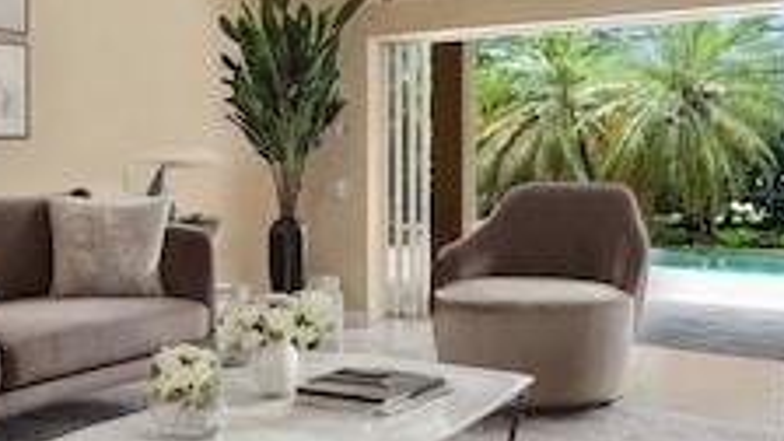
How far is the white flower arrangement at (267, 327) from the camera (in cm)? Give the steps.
Edges: (216, 328), (335, 314)
Actual size ≈ 34.9 cm
Apparent size = √((335 - 216)² + (328 - 314)²) = 120 px
Focal length ≈ 1020 px
Distance from the camera = focal length · actual size / apparent size = 1020 · 34.9 / 120 = 296.6 cm
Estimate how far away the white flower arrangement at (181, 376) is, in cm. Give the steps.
Edges: (148, 376), (223, 376)
Actual size ≈ 18.8 cm
Apparent size = 223 - 148 = 75 px
Distance from the camera = focal length · actual size / apparent size = 1020 · 18.8 / 75 = 255.7 cm
